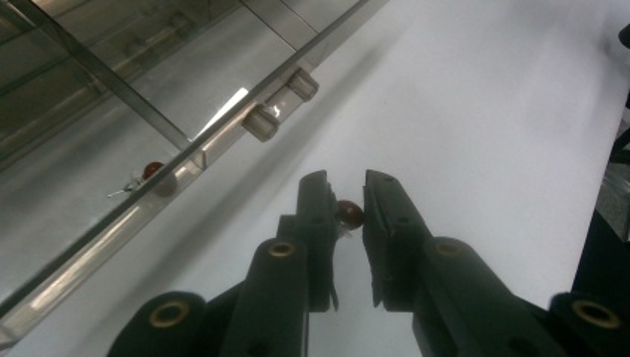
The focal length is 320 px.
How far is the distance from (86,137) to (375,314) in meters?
0.15

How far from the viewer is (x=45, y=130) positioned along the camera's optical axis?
136 mm

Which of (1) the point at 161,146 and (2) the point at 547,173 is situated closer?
(1) the point at 161,146

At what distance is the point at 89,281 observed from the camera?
0.414ft

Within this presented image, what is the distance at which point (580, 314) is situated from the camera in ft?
0.18

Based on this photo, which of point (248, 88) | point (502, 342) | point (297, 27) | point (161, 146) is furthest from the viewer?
point (297, 27)

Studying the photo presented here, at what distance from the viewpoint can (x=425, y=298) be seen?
0.07m

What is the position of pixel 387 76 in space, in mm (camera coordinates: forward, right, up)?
(204, 45, 65)

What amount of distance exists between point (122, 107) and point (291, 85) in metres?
0.09

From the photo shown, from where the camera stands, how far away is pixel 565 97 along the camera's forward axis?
244 millimetres

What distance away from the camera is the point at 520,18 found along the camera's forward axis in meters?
0.26

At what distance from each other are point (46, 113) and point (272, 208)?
10.2 cm

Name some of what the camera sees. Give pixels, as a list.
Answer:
- small red bead (349, 214)

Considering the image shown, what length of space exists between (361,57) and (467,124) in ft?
0.27

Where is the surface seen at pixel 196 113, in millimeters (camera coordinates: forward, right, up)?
(163, -60, 33)

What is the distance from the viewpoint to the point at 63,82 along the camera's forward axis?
0.419 feet

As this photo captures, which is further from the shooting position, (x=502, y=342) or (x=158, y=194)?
(x=158, y=194)

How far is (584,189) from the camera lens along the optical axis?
0.21 metres
